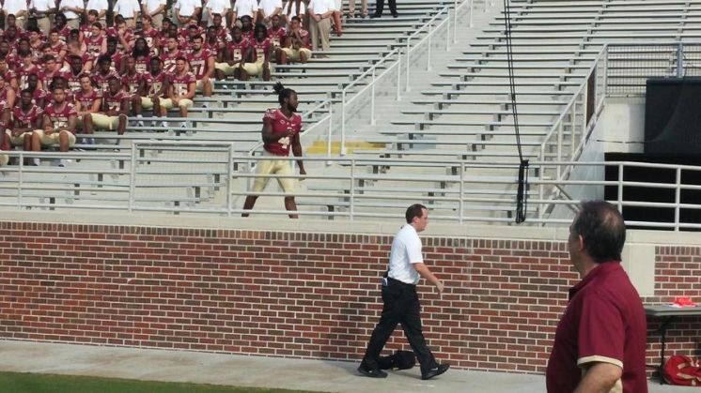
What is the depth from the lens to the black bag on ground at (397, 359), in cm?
1278.9
